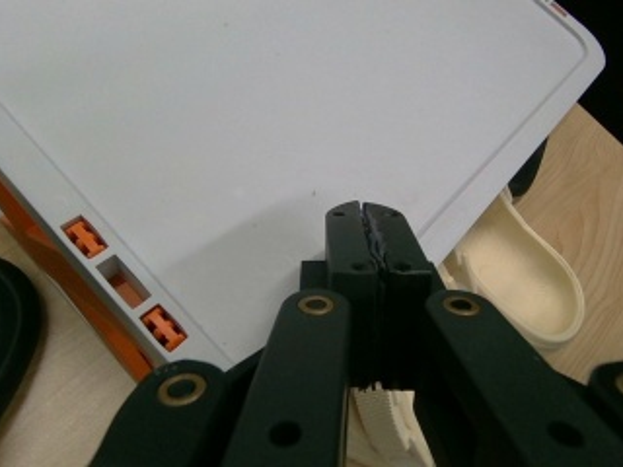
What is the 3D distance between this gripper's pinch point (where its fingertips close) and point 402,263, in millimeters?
32

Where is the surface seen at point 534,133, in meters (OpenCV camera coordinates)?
(0.085, -0.038, 0.158)

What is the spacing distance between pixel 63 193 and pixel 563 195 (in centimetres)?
44.1

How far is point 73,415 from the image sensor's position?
0.22 m

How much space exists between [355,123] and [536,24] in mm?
126

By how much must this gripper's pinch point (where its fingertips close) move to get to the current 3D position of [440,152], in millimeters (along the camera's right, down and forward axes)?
(32, -29, 30)

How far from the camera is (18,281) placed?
0.748 feet

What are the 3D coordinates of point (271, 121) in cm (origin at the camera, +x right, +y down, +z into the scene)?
(-1.2, -3.4, 12.7)

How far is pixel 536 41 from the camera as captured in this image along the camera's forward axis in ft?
0.62

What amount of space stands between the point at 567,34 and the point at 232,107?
17.5cm

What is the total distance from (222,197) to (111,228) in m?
0.03

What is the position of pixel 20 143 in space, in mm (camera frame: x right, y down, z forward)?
(-68, -21, 100)

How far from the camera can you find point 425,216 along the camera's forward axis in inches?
5.00

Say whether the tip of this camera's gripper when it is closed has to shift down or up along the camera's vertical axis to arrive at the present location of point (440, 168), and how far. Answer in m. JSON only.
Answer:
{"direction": "up", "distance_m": 0.023}

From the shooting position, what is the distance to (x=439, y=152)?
0.14m

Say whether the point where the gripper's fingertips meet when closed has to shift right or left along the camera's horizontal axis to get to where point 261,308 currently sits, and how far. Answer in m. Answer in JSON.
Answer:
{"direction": "left", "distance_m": 0.024}

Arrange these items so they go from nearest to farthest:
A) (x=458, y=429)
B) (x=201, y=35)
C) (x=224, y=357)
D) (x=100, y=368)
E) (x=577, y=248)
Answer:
(x=458, y=429) → (x=224, y=357) → (x=201, y=35) → (x=100, y=368) → (x=577, y=248)

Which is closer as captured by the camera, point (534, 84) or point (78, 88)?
point (78, 88)

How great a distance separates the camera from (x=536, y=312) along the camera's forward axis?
0.34 m

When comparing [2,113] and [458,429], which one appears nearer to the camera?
[458,429]

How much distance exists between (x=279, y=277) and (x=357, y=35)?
100 millimetres

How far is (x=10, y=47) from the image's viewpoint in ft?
0.37

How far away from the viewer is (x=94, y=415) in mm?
223

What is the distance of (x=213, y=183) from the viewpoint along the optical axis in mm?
113

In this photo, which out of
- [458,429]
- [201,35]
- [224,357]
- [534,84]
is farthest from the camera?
[534,84]

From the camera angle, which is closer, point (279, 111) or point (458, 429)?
point (458, 429)
